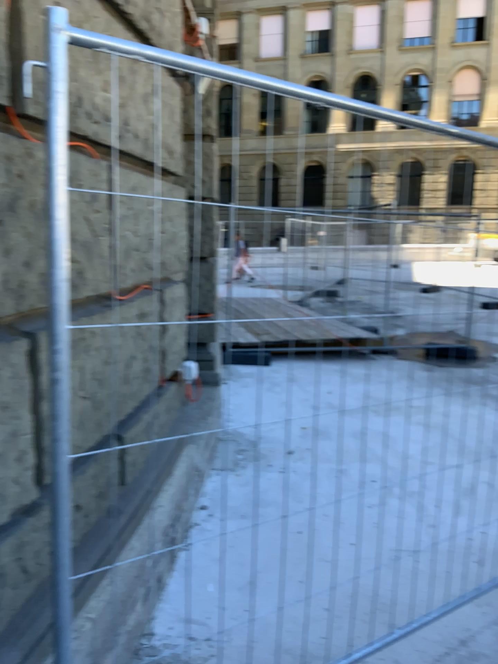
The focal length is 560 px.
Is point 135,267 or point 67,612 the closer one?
point 67,612

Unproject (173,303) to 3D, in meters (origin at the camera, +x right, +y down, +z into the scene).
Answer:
(-0.40, -0.14, 2.90)

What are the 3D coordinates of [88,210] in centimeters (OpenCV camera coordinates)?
(-53, -39, 183)

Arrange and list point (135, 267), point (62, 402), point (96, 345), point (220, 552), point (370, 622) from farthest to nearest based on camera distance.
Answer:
point (220, 552), point (370, 622), point (135, 267), point (96, 345), point (62, 402)

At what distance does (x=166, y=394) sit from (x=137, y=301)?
0.64 meters

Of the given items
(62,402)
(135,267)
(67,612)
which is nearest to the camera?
(62,402)

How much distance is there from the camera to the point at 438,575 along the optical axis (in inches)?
111

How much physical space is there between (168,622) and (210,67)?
7.10ft

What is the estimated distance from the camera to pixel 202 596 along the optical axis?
2.57 m

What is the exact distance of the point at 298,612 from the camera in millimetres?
2520

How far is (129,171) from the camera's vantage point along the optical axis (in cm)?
225

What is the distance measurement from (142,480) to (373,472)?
1989mm

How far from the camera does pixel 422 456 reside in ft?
13.8

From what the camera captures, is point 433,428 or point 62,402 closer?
point 62,402

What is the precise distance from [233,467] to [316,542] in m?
1.01

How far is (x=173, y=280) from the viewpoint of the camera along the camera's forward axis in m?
2.91

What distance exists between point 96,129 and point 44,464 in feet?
3.54

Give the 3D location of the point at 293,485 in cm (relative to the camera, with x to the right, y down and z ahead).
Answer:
(29, 103, 372)

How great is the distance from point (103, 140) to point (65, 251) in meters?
0.89

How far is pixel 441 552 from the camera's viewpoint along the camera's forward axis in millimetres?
2998

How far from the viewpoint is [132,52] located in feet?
3.80

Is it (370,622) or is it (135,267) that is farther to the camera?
(370,622)

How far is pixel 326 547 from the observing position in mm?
3037
